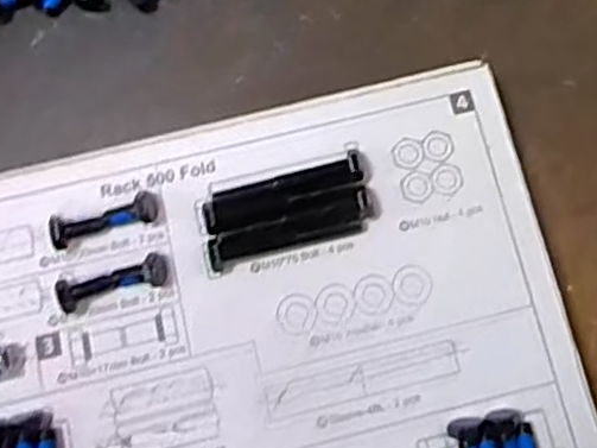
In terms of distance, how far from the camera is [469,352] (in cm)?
37.7

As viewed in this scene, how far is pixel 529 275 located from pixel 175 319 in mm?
185

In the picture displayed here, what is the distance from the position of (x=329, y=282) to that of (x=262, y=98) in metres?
0.118

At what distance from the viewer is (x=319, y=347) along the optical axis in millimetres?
382

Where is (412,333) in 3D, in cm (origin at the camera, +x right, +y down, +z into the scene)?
(6.0, 5.4, 38.1)

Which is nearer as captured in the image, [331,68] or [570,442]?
[570,442]

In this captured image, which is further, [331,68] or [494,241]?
[331,68]

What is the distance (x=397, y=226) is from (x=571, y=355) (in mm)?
108

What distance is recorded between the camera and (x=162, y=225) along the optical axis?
395mm

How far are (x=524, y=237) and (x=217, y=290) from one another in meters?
0.163

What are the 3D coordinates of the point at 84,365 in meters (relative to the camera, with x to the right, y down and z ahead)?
(-0.107, 0.069, 0.390)

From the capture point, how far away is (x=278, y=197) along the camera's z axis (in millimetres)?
382

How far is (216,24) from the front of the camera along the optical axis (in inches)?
17.29

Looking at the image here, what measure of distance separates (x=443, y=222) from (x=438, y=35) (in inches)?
4.86

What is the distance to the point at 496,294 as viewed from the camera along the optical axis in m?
0.378

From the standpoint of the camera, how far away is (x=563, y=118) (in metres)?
0.416

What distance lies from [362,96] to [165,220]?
4.96 inches

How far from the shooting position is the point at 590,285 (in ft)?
1.335

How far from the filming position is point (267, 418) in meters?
0.380

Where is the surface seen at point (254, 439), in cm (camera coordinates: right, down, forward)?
(-2.0, 10.4, 38.0)
